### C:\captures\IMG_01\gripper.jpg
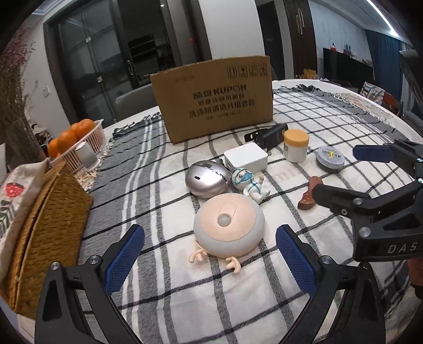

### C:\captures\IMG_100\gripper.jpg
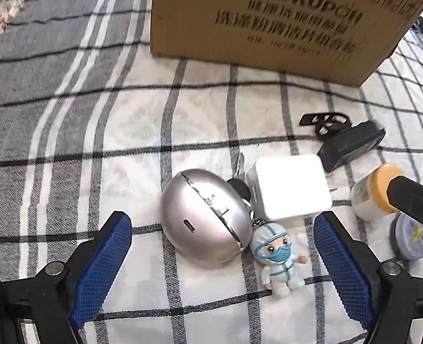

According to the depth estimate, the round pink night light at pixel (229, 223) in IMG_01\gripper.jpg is 14 cm from the camera.
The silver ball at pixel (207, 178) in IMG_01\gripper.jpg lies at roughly 19 cm from the camera.
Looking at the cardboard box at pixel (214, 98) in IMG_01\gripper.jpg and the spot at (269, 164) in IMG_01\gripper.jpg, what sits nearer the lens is the spot at (269, 164) in IMG_01\gripper.jpg.
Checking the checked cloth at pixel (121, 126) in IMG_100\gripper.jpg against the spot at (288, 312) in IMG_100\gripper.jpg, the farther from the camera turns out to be the checked cloth at pixel (121, 126) in IMG_100\gripper.jpg.
